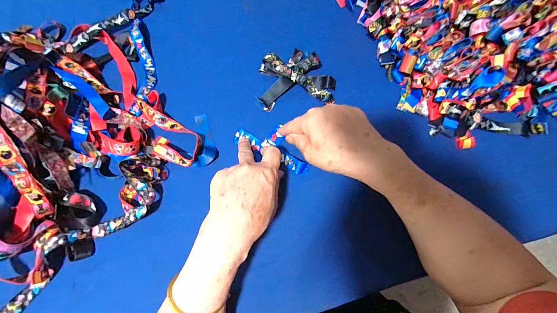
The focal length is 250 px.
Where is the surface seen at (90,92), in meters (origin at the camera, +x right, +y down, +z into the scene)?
(-0.296, -0.100, 0.390)

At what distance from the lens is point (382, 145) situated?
0.904 feet

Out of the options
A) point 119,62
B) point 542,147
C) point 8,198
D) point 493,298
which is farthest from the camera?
point 119,62

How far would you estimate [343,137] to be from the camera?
10.78 inches

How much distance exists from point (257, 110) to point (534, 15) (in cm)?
47.3

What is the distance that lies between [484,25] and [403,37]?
12.1cm

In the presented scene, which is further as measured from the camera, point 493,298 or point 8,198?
point 8,198

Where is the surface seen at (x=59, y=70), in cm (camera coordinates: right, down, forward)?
(-34.9, -13.6, 39.5)

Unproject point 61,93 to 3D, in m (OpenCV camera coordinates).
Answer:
(-0.331, -0.096, 0.378)

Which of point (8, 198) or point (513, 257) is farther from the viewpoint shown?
point (8, 198)

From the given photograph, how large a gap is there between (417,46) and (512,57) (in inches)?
5.12

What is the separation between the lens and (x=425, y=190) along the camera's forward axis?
26.5 centimetres

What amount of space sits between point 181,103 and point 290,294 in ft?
1.12

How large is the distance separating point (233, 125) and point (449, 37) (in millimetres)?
369

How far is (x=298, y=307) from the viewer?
0.32 metres

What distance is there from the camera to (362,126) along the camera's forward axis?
0.28 metres

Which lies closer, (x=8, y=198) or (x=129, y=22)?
(x=8, y=198)

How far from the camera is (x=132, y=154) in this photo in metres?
0.37

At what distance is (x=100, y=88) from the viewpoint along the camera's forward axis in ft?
1.39

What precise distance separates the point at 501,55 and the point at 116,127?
23.62 inches

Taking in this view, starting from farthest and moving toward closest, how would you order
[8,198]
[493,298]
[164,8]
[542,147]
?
[164,8] → [542,147] → [8,198] → [493,298]

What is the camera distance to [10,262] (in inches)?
13.80

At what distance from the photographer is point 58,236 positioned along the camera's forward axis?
1.088 ft
